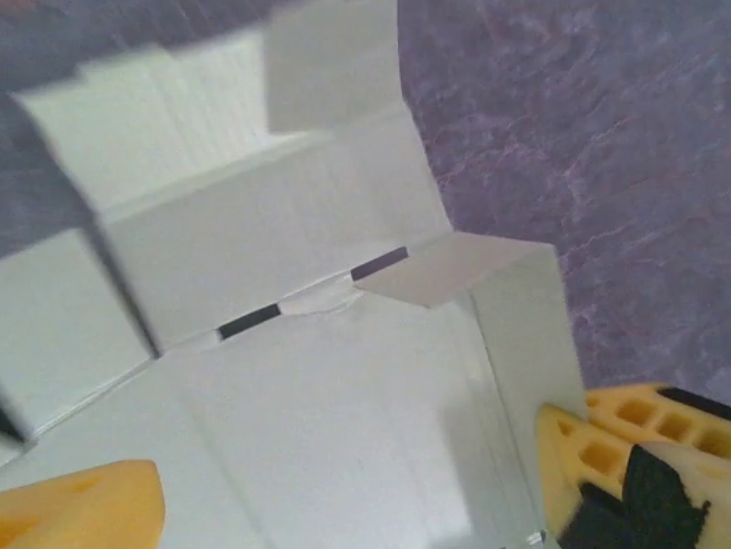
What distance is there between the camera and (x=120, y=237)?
0.181m

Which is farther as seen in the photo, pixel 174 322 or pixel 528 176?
pixel 528 176

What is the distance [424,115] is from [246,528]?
181mm

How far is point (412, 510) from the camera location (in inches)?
8.41

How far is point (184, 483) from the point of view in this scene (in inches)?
7.15

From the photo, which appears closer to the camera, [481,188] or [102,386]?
[102,386]

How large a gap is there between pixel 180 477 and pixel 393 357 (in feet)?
0.270

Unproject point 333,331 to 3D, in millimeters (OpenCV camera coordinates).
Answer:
(-11, 20, 194)

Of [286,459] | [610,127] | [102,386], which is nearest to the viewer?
[102,386]

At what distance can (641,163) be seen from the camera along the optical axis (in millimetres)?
303

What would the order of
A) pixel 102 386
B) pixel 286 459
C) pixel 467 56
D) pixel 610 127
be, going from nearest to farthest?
pixel 102 386 < pixel 286 459 < pixel 467 56 < pixel 610 127

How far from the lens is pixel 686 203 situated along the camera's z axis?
1.046 ft

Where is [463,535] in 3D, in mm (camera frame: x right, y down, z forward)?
(41, 109, 224)

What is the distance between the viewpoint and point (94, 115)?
17.8cm

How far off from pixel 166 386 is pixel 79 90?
99 millimetres

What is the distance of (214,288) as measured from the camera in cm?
18.6

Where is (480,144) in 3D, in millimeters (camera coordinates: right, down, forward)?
(54, -61, 254)

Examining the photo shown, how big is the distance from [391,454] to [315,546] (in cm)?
4.4

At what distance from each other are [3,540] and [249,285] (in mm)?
121

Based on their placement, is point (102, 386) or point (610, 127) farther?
point (610, 127)

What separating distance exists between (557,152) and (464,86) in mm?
63

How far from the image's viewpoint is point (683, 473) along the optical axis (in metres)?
0.076

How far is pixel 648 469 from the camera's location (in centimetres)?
8.4
